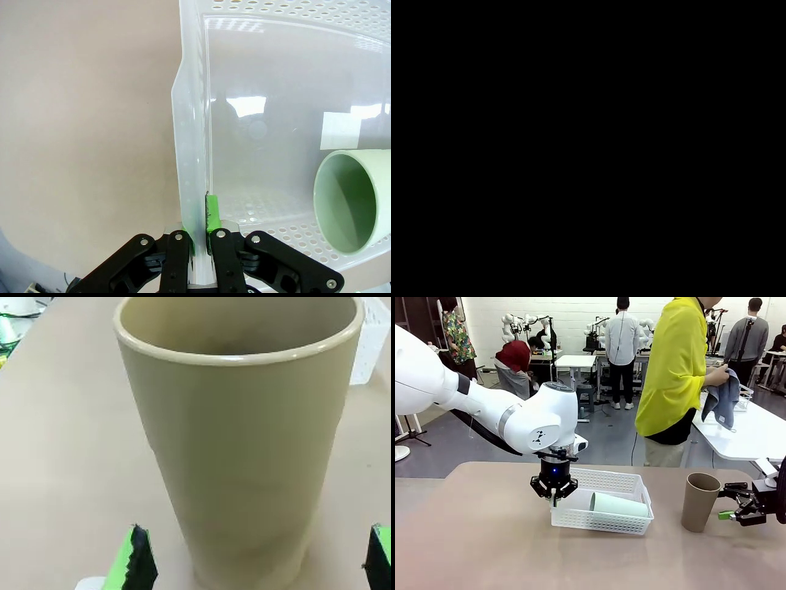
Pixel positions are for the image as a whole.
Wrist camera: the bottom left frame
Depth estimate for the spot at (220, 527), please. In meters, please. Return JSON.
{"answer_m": 0.157}

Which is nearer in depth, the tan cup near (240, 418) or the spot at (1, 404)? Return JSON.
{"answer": "tan cup near (240, 418)"}

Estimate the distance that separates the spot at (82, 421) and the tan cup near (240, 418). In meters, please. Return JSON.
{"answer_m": 0.268}

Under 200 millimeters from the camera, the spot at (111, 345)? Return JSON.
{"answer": false}

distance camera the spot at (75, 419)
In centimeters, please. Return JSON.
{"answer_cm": 35.9}

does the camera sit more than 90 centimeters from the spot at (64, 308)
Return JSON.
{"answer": false}

